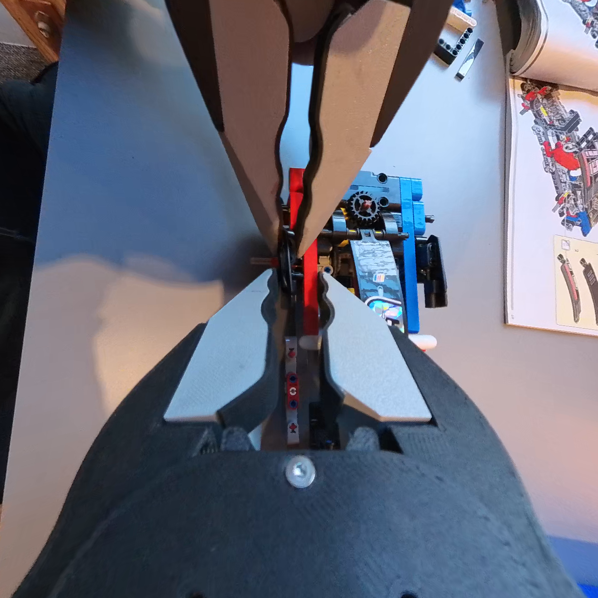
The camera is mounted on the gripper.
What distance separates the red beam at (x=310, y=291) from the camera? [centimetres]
14.7
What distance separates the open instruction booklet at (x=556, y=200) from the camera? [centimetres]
23.9
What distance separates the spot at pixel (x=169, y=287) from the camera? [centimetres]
18.0
